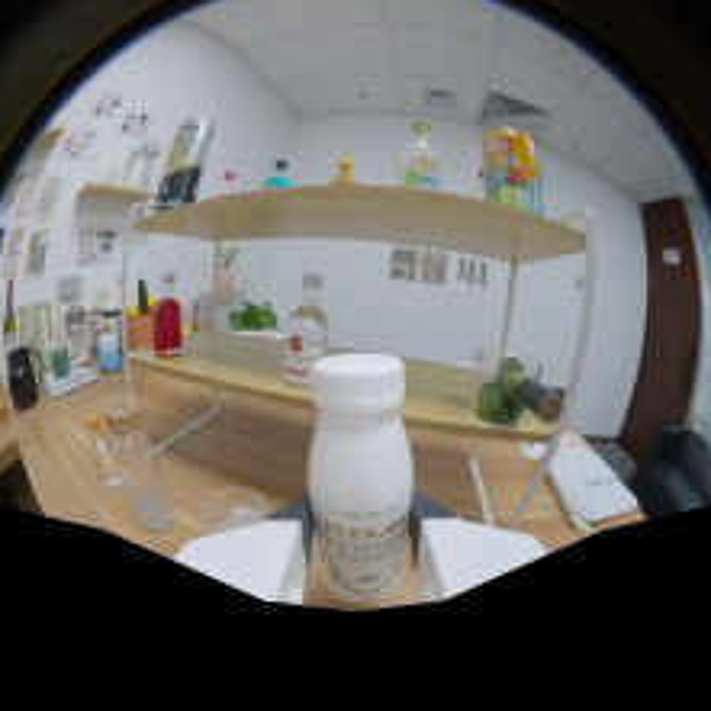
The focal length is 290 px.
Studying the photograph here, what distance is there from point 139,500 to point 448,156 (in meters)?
2.431

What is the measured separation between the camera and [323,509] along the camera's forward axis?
9.8cm

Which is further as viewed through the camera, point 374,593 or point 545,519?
point 545,519

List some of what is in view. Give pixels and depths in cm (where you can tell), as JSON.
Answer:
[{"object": "wooden shelf", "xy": [365, 210], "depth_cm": 21.8}, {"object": "dark door", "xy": [657, 368]}, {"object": "red container", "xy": [168, 326], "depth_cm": 26.9}, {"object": "wooden counter", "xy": [91, 480]}, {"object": "clear liquor bottle", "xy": [307, 339]}, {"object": "white plastic bottle", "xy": [361, 477], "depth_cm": 9.1}]

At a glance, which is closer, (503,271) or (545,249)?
(545,249)

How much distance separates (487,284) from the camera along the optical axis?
72.21 inches

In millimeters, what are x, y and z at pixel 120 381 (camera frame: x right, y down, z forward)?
(-606, 64, 531)

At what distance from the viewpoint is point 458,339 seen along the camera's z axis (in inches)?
77.33

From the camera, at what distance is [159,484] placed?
200 mm

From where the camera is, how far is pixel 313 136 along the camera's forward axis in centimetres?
181.6

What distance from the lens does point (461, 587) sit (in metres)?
0.047

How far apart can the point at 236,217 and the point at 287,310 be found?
1.978 m

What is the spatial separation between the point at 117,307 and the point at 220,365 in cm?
74.6

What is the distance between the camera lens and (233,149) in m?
1.223

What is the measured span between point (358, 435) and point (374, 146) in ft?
7.784

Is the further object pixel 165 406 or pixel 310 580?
pixel 165 406

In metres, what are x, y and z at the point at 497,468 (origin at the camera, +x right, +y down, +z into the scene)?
(0.236, 0.187, 0.399)

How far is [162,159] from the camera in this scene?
2.513 feet
